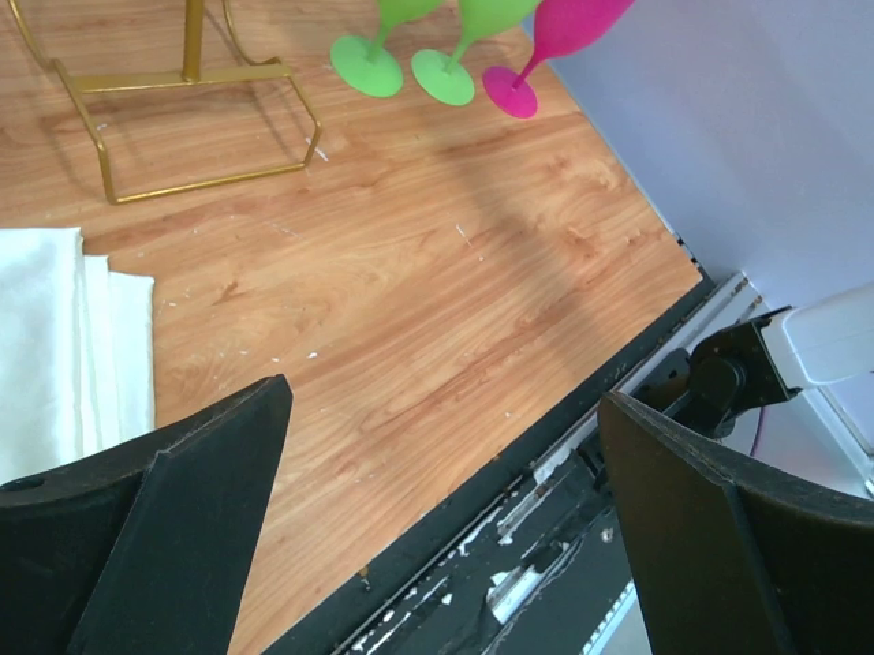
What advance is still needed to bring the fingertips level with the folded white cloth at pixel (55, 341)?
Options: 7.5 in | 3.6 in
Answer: 3.6 in
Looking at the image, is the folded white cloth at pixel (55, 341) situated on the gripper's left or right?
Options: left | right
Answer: left
